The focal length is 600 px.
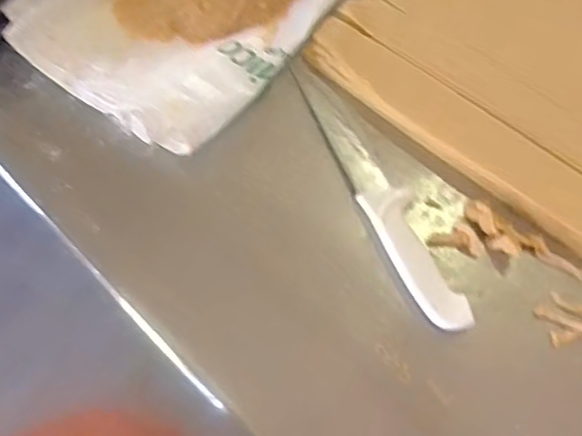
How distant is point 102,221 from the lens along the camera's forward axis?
533 millimetres

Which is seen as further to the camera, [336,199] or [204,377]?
[336,199]

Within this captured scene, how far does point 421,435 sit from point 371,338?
0.271 feet

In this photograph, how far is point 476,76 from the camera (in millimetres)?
635

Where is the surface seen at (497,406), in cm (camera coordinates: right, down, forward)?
(16.4, 15.0, 48.5)

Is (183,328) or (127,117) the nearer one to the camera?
(183,328)

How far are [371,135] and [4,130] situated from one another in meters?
0.350

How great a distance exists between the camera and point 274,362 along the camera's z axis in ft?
1.641

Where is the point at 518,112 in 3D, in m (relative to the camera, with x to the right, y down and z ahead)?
(0.233, -0.108, 0.627)

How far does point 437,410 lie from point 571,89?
1.228 ft

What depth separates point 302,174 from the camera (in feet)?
1.831

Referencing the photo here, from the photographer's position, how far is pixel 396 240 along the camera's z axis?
0.526 metres

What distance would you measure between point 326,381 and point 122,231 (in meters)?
0.220

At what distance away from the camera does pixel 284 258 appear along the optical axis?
20.75 inches

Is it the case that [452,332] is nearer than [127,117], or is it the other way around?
[452,332]

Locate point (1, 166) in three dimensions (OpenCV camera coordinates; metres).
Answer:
(-0.274, -0.049, 0.558)

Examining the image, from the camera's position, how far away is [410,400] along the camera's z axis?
48.1cm

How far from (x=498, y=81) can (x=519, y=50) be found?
0.046 metres

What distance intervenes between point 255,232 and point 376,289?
0.384 ft

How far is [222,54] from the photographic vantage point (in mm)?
590

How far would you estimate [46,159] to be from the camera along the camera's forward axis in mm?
549
